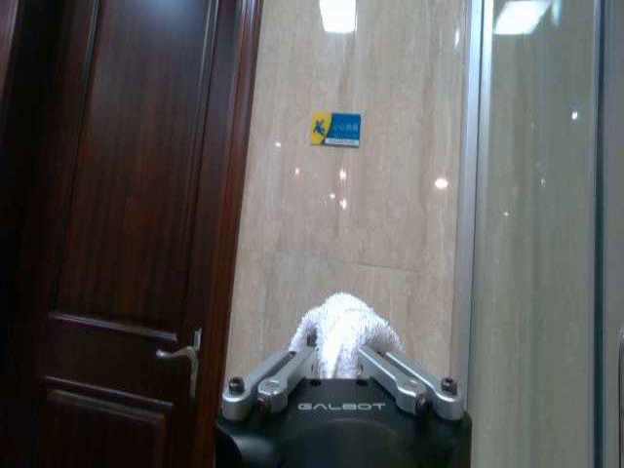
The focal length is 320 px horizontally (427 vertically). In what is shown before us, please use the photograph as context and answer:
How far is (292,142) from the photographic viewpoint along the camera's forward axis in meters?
0.777

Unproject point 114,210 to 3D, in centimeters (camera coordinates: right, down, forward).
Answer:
(-61.5, -6.7, 95.4)

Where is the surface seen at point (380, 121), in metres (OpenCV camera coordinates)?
(0.152, -0.209, 0.744)

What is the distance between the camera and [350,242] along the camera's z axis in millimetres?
723

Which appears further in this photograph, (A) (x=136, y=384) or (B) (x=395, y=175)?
(A) (x=136, y=384)

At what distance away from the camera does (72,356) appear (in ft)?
3.032

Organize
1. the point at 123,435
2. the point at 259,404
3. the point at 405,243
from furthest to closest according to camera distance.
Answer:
the point at 123,435 > the point at 405,243 > the point at 259,404

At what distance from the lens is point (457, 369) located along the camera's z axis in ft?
2.045

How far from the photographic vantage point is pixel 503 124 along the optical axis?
0.661 metres

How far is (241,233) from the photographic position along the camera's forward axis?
77.3 centimetres

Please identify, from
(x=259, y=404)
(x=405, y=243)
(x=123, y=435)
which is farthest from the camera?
(x=123, y=435)

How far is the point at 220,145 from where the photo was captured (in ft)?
2.999

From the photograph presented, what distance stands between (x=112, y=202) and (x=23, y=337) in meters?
0.415

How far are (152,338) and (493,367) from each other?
0.855m

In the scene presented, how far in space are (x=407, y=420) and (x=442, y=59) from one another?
2.512 ft

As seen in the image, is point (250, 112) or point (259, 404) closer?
point (259, 404)

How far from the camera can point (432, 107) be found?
2.386 ft

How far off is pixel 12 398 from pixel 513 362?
136.2 cm

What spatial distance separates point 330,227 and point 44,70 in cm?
103.2

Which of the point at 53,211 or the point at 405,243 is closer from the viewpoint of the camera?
the point at 405,243

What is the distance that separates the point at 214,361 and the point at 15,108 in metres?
0.871

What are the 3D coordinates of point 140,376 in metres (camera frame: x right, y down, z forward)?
(-0.494, 0.291, 0.881)

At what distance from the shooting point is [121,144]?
973 mm
